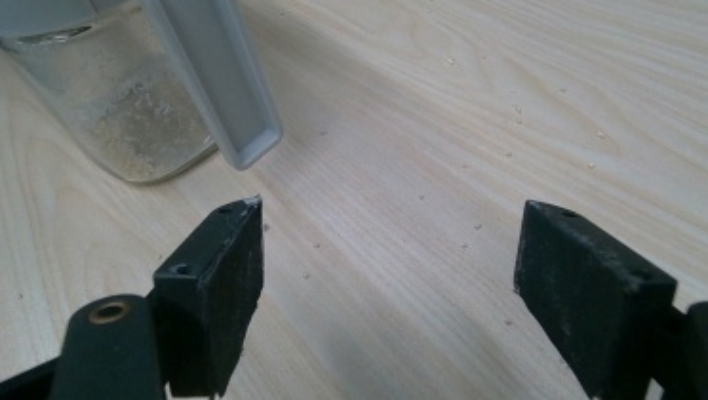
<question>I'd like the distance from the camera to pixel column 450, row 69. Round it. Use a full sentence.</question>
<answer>The camera sees pixel column 450, row 69 at a depth of 19 cm.</answer>
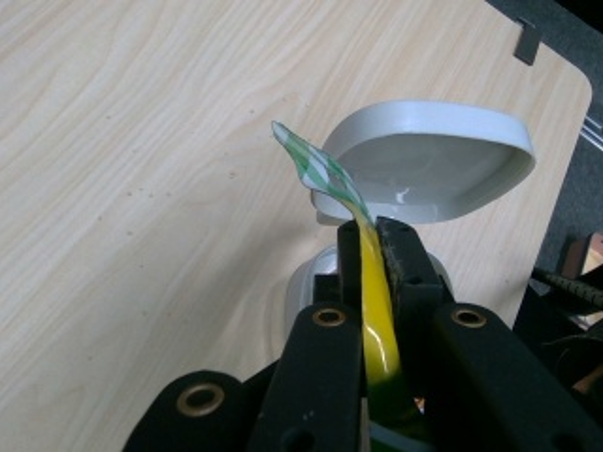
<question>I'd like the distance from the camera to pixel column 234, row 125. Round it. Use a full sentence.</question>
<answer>The camera sees pixel column 234, row 125 at a depth of 30 cm.</answer>
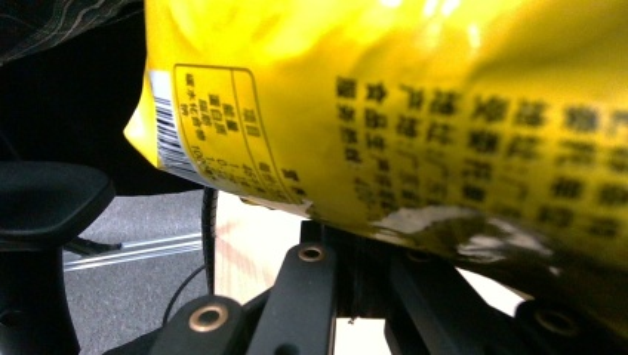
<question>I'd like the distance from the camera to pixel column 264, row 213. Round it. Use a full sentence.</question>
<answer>The camera sees pixel column 264, row 213 at a depth of 30 cm.</answer>
